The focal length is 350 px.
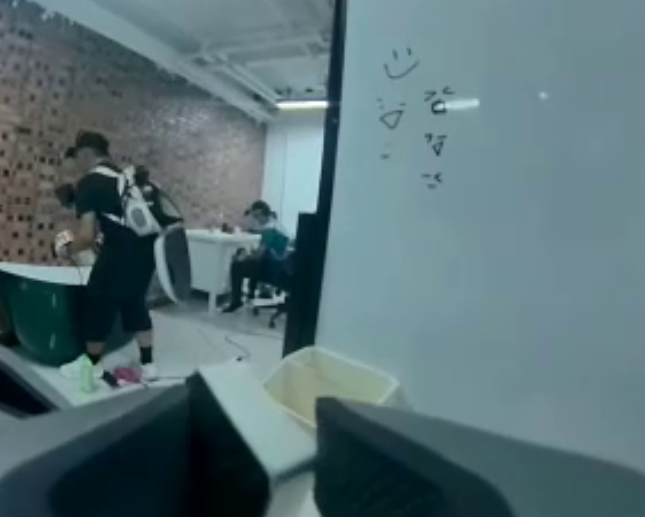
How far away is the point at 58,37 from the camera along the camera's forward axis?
66.53 inches

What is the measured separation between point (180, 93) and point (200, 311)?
2235 mm

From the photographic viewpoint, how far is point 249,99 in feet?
12.48

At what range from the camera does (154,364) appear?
7.001 ft

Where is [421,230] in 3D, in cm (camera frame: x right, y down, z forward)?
(10.2, -2.7, 35.7)

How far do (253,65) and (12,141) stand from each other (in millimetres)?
2472

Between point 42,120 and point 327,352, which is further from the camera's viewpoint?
point 42,120

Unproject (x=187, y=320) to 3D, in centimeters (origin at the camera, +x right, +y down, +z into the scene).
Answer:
(-123.0, 59.7, 303.8)

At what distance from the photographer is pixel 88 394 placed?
5.296 feet

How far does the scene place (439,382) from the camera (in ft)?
1.16

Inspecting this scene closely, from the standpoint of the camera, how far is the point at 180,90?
9.847ft

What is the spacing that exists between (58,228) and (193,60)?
2122 mm

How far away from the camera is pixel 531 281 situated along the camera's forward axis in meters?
0.30

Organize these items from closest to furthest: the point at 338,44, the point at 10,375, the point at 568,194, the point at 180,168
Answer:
1. the point at 10,375
2. the point at 568,194
3. the point at 338,44
4. the point at 180,168

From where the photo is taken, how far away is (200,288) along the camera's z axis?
350.5cm

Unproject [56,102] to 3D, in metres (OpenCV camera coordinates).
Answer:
(-1.843, -1.071, 1.823)

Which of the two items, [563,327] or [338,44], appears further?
[338,44]

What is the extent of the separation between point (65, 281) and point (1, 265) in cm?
47.6

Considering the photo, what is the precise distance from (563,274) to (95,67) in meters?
3.00

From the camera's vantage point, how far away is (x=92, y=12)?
73.74 inches

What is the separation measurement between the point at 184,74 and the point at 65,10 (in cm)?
137.4

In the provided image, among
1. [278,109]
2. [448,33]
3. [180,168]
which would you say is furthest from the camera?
[278,109]

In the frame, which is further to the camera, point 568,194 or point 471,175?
point 471,175
